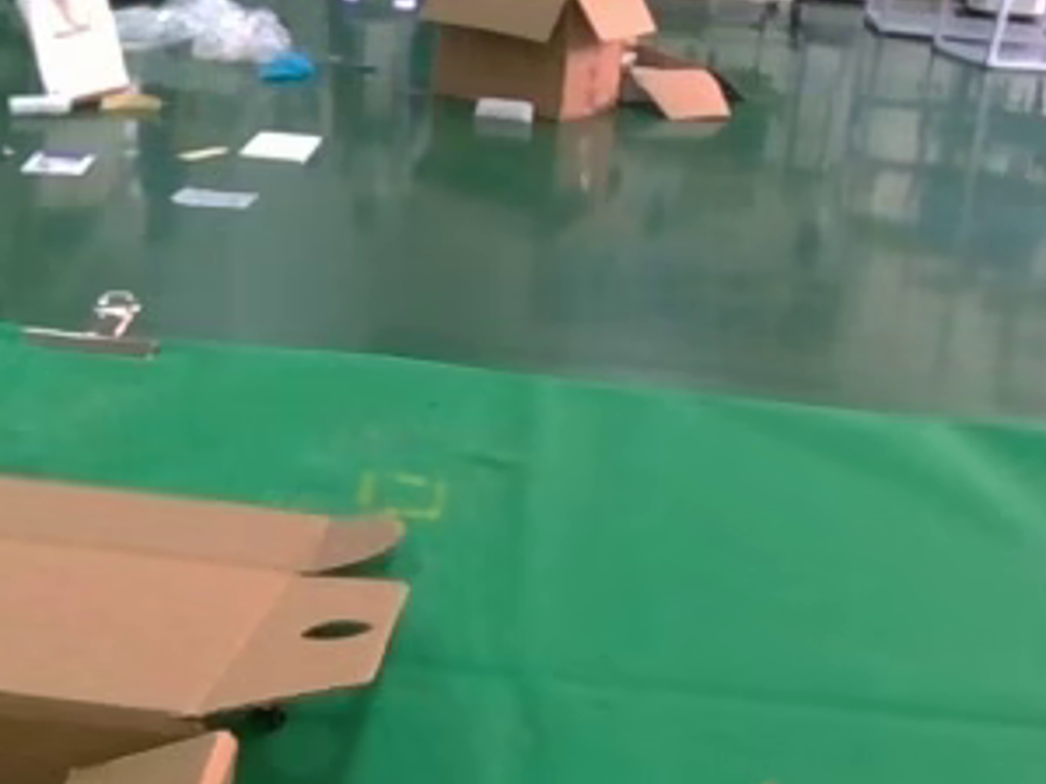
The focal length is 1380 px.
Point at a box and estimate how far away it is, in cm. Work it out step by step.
Pixel: (536, 43)
Edge pixels: (439, 40), (620, 56)
Size in the image = sqrt((620 - 439)^2 + (56 - 40)^2) = 182 px
Physical size: about 54.3 cm
Depth = focal length * physical size / size in the image = 1380 * 54.3 / 182 = 411.7 cm
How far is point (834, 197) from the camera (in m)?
3.656
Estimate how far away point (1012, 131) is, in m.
4.293
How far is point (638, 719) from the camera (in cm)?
49.0
